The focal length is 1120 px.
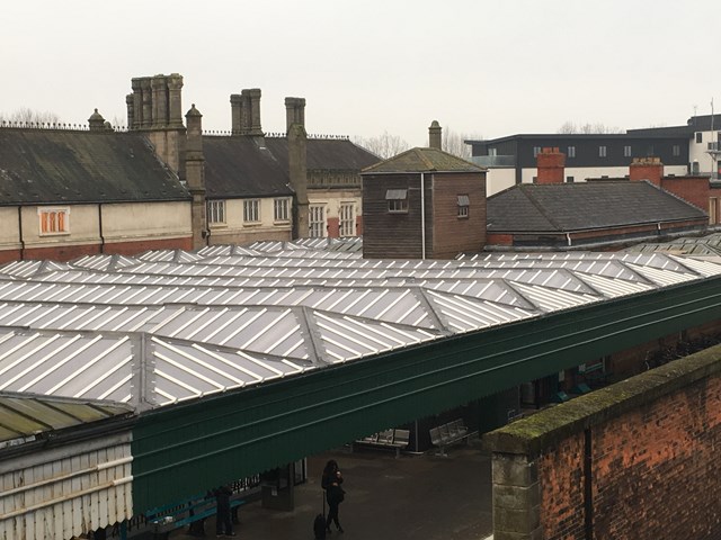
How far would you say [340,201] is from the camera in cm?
7669

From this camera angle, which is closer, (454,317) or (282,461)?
(282,461)

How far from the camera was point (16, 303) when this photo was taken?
27344mm

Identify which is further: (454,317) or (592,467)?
(454,317)

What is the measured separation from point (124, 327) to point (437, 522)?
777 cm

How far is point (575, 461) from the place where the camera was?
16.7 meters

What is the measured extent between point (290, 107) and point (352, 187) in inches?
286

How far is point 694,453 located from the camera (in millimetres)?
20234

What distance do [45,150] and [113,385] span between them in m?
41.3

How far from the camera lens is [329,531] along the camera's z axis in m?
23.2

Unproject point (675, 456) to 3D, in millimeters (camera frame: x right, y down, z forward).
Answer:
(5480, 3245, 19547)

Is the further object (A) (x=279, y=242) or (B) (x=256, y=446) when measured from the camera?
(A) (x=279, y=242)

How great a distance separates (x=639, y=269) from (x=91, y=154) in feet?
108

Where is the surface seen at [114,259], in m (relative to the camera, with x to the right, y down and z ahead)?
(-10.19, -0.44, 46.47)

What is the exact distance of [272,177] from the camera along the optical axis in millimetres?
71188

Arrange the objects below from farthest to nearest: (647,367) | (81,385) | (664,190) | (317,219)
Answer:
(317,219), (664,190), (647,367), (81,385)

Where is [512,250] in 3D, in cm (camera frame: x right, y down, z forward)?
(654, -85, 4850)

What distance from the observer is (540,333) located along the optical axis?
25.9m

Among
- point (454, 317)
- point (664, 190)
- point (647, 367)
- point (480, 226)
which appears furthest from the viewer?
point (664, 190)

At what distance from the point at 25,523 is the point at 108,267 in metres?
30.8

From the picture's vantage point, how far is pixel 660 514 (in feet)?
62.6

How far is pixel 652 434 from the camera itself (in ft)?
61.8

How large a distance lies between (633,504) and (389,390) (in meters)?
4.87
